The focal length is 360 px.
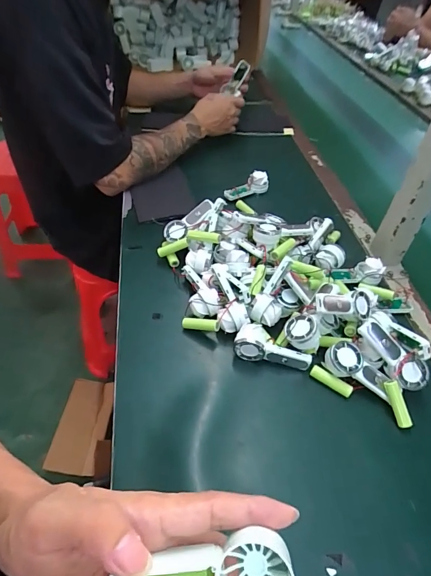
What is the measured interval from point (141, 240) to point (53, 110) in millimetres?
259

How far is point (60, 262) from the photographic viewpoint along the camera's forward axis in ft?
5.259

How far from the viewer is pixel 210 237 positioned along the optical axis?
541 millimetres

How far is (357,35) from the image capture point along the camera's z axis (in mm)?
1367

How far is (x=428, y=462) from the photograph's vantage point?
37.9 cm

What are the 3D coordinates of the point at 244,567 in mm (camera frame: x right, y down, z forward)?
(16, 154, 201)

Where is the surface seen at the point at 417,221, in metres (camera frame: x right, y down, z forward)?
(0.294, -0.097, 0.529)

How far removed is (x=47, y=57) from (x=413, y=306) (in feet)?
2.294

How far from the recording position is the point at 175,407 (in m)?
0.411

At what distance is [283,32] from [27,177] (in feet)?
4.055

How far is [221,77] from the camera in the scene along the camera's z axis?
0.848m

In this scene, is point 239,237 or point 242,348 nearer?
point 242,348

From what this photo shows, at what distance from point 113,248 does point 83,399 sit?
0.528m

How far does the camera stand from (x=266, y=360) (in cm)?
45.8

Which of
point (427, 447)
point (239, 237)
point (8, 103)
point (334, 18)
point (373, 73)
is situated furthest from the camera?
point (334, 18)

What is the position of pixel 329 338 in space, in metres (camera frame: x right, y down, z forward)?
(0.145, 0.063, 0.461)

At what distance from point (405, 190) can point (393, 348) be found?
0.732 ft

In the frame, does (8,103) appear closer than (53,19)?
No

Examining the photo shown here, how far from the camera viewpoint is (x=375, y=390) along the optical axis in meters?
0.419

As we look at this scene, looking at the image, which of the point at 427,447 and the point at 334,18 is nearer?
the point at 427,447

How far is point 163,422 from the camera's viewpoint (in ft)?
1.301

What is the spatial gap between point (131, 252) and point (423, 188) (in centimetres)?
43.9

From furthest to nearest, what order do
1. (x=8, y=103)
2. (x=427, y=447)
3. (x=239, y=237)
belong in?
1. (x=8, y=103)
2. (x=239, y=237)
3. (x=427, y=447)
